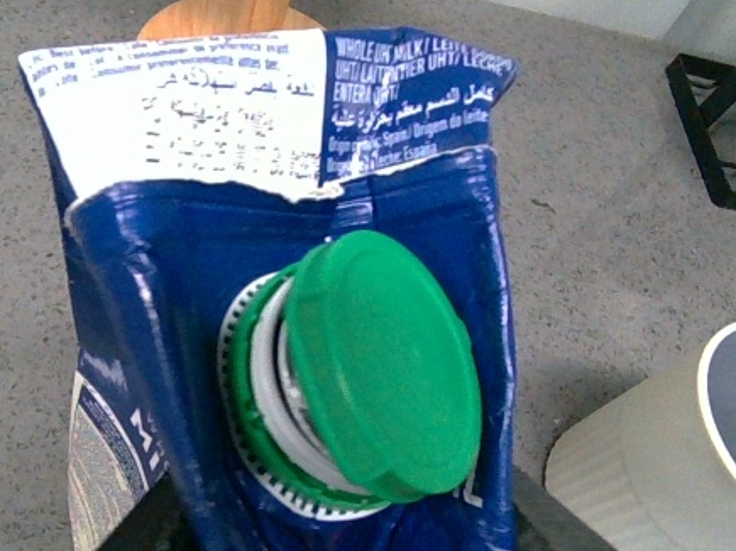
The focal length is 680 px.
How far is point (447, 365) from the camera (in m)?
0.07
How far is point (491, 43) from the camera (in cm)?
45.2
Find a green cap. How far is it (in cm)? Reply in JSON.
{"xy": [381, 365], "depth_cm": 6.9}
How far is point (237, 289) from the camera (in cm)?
7.7
